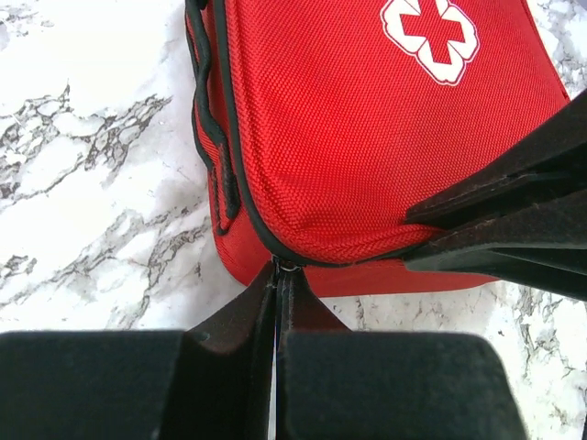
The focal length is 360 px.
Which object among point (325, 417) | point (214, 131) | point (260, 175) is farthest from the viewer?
point (214, 131)

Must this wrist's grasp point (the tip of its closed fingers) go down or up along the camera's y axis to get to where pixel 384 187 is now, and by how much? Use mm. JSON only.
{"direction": "up", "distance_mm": 33}

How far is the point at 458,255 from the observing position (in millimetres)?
127

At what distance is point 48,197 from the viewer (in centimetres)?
18.8

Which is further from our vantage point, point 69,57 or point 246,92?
point 69,57

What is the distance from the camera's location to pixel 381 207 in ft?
0.455

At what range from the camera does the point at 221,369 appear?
46 mm

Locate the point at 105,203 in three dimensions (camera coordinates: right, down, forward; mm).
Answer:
(-106, -12, 197)

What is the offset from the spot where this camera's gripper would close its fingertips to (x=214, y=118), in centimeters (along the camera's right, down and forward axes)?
(-2.8, -6.4, 0.4)

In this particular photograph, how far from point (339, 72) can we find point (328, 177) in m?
0.053

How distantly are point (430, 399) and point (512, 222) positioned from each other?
86 millimetres

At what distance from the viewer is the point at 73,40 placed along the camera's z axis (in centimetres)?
22.1

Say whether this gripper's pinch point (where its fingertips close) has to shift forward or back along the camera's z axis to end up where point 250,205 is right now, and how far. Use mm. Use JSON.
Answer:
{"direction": "back", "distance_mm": 31}

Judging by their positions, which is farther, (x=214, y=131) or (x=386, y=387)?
(x=214, y=131)

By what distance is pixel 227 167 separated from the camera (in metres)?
0.141

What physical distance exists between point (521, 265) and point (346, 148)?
7.6 cm

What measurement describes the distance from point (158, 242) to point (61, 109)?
9.6 centimetres

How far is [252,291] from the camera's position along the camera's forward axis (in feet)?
0.352

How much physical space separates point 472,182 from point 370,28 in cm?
10.0

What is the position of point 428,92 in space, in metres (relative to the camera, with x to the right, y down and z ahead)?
(0.064, -0.065, 0.174)

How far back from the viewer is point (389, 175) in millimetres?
146

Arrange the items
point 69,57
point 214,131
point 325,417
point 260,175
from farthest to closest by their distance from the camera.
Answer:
point 69,57
point 214,131
point 260,175
point 325,417

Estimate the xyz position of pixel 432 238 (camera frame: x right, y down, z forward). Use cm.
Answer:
(4.9, 0.5, 13.0)

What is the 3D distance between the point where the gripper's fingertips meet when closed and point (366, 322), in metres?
0.105

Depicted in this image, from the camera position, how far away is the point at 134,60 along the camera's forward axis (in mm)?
231

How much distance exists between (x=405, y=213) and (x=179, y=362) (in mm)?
123

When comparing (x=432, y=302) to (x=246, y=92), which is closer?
(x=246, y=92)
